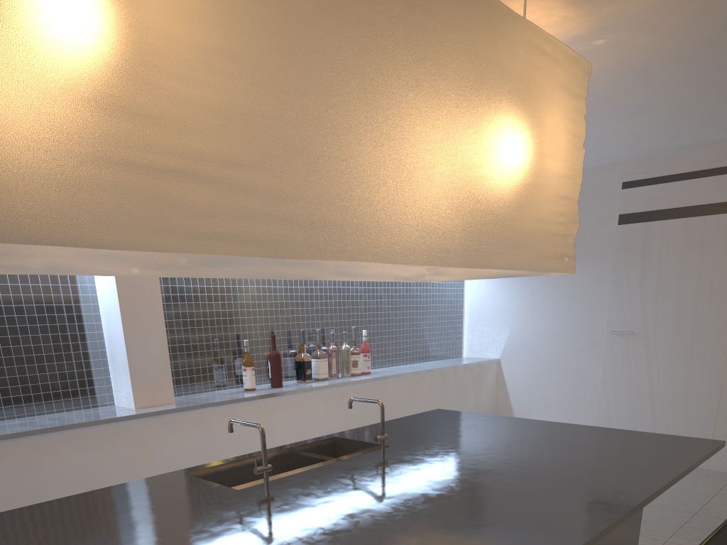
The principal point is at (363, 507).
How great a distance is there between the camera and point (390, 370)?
2581 millimetres

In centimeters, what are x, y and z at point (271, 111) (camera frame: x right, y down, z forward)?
(-11, -48, 70)

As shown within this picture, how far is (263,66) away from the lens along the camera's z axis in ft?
2.24

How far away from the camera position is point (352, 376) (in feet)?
7.81

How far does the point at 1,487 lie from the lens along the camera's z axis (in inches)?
55.8

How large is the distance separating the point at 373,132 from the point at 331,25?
0.13m

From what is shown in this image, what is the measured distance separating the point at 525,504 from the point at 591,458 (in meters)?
0.37

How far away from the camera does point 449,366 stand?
2677mm

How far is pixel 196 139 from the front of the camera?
0.64 metres

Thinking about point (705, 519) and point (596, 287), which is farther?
point (596, 287)

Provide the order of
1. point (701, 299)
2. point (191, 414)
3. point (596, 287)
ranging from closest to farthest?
1. point (191, 414)
2. point (701, 299)
3. point (596, 287)

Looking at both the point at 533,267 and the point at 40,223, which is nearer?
the point at 40,223

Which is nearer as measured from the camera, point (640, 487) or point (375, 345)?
point (640, 487)

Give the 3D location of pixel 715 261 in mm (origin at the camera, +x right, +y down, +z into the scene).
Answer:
(1366, -955, 2268)

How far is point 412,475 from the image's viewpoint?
115 cm

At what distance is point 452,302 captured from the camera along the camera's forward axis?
9.71 feet

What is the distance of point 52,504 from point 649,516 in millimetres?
1767

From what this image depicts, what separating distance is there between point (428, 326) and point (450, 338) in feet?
0.67

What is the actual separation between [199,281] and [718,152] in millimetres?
1968

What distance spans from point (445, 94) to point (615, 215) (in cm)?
189

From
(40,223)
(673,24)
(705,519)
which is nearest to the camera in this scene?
(40,223)

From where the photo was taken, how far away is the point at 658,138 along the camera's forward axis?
206 centimetres

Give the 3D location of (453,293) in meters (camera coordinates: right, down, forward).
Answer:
(0.45, -1.08, 2.95)
